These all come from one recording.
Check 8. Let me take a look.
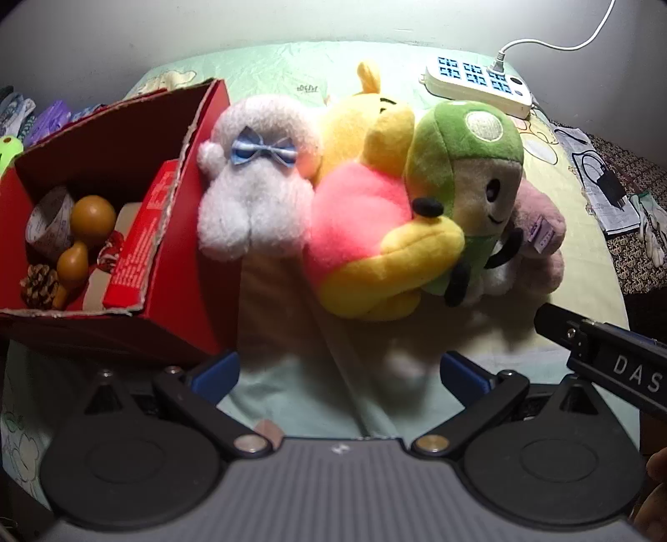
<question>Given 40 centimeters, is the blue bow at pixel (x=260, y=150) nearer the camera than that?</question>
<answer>Yes</answer>
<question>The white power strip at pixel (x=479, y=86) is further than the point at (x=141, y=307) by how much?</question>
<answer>23.7 centimeters, approximately.</answer>
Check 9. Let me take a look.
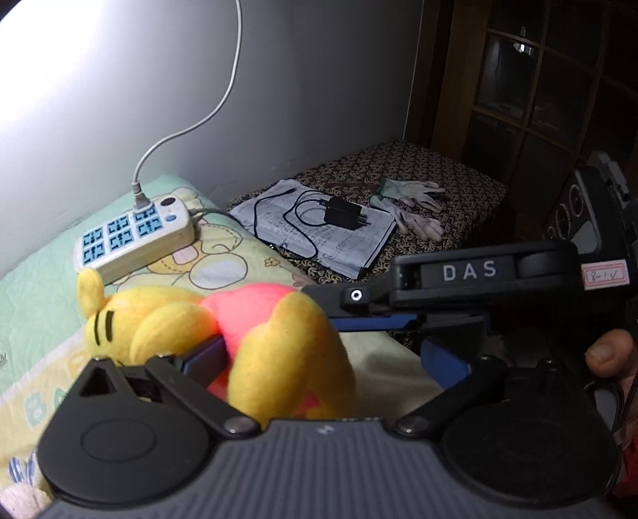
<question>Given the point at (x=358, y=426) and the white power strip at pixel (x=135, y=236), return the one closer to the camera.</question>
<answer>Looks like the point at (x=358, y=426).</answer>
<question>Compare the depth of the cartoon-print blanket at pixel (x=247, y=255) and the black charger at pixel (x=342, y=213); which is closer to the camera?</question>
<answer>The cartoon-print blanket is closer.</answer>
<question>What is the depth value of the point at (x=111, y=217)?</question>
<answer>About 37.5 centimeters.</answer>
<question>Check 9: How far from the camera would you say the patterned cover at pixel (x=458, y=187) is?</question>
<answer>I'd say 77.2 centimeters.</answer>
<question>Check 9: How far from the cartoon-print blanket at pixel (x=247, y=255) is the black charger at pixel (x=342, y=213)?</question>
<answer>About 27.0 centimeters.</answer>
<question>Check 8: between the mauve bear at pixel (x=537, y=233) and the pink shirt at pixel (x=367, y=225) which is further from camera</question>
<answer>The mauve bear sits farther back.</answer>
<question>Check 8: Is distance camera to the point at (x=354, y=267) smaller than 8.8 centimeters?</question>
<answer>No</answer>
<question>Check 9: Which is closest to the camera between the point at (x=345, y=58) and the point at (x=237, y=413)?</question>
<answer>Going with the point at (x=237, y=413).</answer>
